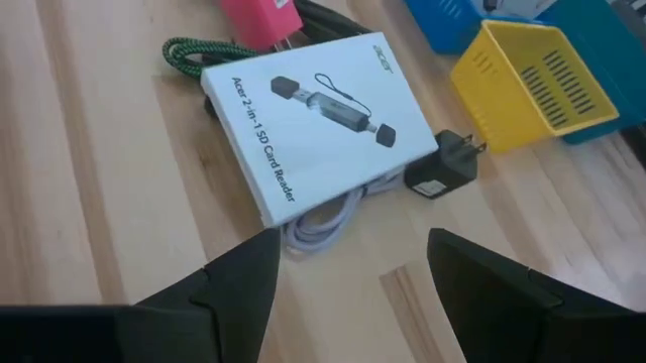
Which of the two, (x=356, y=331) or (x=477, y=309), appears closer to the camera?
(x=477, y=309)

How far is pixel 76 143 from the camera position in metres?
0.156

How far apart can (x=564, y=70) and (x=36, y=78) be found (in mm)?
449

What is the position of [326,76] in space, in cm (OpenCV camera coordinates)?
(0.1, -6.1, 18.5)

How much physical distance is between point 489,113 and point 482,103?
11 mm

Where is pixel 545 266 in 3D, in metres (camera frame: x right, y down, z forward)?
(0.188, 0.071, 0.276)

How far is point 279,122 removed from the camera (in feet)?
0.550

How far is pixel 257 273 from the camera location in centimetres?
8.2

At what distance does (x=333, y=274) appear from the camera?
0.188 metres

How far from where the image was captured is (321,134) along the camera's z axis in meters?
0.175

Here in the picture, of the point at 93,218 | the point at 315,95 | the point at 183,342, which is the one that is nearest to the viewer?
the point at 183,342

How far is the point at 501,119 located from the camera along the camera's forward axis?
0.929ft

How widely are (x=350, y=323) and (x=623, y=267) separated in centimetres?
32.5

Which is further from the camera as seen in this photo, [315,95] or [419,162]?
[419,162]

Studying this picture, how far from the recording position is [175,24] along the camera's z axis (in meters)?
0.207

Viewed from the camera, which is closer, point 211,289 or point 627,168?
point 211,289

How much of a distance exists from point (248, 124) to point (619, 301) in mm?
369

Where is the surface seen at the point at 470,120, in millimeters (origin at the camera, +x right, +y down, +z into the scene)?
(140, -61, 313)

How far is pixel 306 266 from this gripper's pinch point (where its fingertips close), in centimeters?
8.1

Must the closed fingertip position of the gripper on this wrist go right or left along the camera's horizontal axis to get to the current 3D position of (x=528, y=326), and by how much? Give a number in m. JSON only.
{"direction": "right", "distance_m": 0.028}

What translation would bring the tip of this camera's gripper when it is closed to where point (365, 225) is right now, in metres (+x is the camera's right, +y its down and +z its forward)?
(0.016, 0.008, 0.102)

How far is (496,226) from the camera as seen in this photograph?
26.8 cm

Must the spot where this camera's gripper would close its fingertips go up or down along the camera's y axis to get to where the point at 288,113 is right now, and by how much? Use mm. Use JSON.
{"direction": "up", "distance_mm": 55}

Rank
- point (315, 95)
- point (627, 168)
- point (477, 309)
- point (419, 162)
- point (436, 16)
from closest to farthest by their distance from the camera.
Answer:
point (477, 309), point (315, 95), point (419, 162), point (436, 16), point (627, 168)

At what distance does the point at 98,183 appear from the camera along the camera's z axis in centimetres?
15.4

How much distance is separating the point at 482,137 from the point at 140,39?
28.5cm

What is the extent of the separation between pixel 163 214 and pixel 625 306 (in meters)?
0.401
